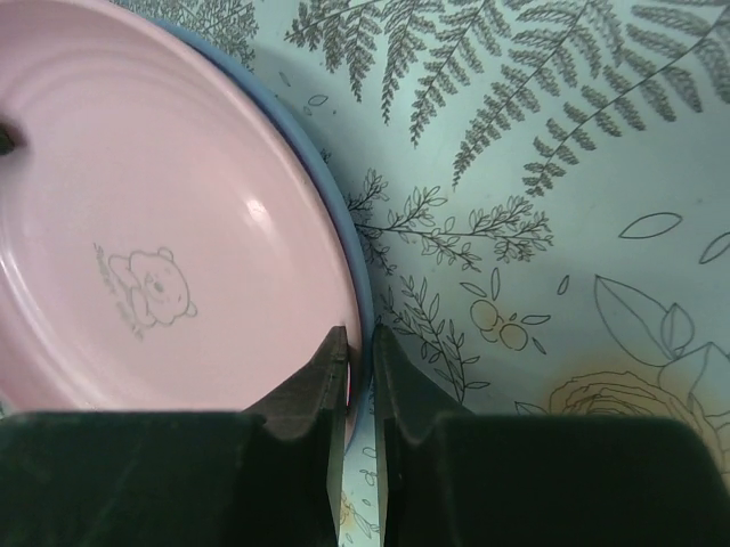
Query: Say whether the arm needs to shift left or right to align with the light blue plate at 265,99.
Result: Left.
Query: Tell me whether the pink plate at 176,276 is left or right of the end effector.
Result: Left.
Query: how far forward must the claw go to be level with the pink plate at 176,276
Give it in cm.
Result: 3.3 centimeters.
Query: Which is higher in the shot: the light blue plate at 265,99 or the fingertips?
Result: The light blue plate at 265,99.
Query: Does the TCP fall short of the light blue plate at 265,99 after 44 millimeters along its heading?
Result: No.
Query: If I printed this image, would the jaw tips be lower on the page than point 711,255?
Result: Yes.
